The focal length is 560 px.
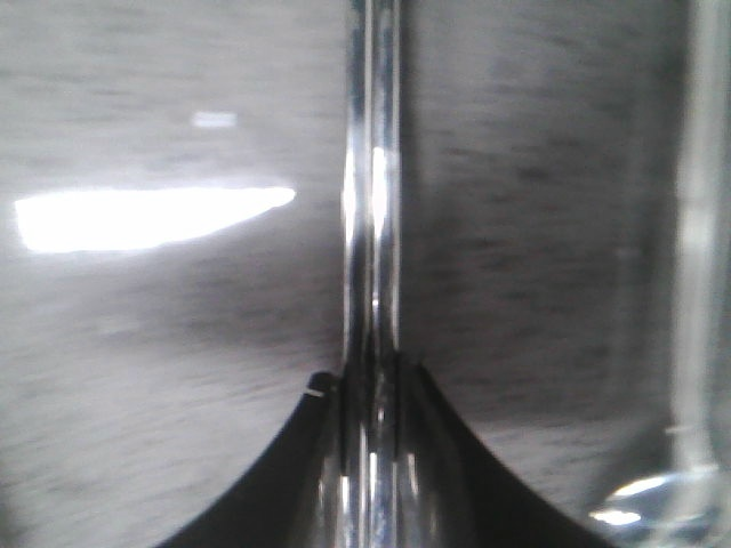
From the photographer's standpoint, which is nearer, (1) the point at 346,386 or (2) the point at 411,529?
(2) the point at 411,529

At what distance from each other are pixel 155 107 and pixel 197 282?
0.122ft

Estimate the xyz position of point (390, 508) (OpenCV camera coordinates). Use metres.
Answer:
(0.006, 0.055, 0.125)

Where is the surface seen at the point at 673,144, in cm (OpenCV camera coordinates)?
(6.2, -2.3, 11.3)

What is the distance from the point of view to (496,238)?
120mm

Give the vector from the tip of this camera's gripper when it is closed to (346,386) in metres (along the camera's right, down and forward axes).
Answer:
(-0.006, -0.005, 0.006)

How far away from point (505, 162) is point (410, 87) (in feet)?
0.081

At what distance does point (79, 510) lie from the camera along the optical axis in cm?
14.5

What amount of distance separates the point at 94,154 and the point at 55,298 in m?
0.034

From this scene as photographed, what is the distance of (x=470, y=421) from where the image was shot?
5.32 inches

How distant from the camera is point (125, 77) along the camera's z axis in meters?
0.109

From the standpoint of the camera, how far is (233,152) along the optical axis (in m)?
0.114

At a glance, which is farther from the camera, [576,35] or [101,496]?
[101,496]

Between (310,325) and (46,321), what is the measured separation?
59 mm

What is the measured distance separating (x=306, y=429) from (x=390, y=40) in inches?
2.77

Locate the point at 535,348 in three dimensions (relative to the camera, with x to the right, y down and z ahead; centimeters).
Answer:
(3.9, 2.0, 12.9)

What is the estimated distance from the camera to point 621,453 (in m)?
0.133

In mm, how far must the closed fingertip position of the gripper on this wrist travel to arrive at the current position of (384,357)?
12

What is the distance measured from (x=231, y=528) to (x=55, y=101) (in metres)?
0.088

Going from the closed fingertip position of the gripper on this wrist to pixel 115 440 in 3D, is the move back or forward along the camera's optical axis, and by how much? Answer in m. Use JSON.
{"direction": "forward", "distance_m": 0.021}

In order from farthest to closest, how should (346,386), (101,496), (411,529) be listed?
(101,496) → (346,386) → (411,529)

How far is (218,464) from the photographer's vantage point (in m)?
0.140

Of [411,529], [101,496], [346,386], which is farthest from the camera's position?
[101,496]

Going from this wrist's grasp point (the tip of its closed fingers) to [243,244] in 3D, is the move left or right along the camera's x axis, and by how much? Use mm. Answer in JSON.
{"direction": "left", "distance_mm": 28}

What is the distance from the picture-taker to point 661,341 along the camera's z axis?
12.8 centimetres

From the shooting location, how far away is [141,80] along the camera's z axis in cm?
10.9
